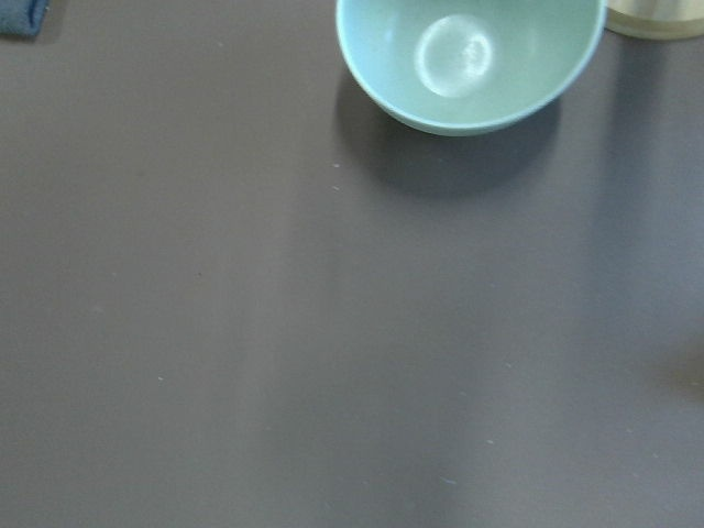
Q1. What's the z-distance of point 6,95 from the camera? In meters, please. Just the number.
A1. 0.359

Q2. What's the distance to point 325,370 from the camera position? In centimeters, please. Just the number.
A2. 30.6

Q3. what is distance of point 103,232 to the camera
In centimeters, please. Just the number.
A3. 33.5

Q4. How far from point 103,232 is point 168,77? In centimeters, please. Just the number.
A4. 11.3

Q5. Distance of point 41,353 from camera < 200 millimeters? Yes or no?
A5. No

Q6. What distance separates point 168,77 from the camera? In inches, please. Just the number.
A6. 13.5

